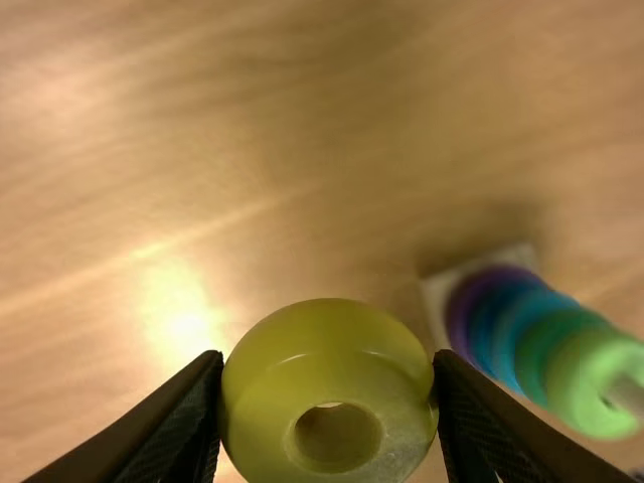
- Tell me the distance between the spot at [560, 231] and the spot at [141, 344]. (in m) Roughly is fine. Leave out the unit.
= 0.31
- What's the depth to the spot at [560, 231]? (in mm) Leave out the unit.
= 300
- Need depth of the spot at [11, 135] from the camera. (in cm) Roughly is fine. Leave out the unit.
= 22
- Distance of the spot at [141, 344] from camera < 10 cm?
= no
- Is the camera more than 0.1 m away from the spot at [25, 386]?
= yes
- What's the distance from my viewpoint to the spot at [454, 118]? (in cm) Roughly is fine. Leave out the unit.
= 27
